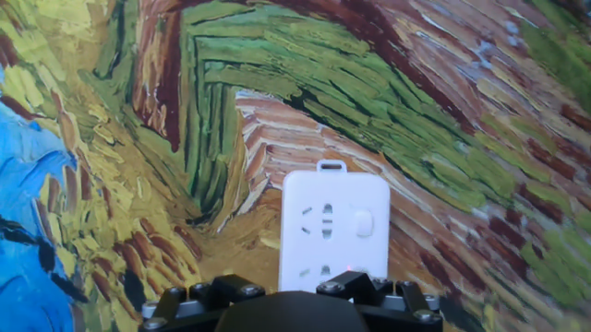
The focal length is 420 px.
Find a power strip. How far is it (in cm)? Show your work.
Pixel: (335, 211)
Edges: (282, 224), (389, 228)
Apparent size = sqrt((389 - 282)**2 + (228 - 224)**2) = 107 px
Physical size ~ 7.3 cm
Distance from the camera = focal length * physical size / apparent size = 420 * 7.3 / 107 = 28.7 cm
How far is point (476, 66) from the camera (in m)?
0.316
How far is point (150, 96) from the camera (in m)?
0.291
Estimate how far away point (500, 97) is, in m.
0.319
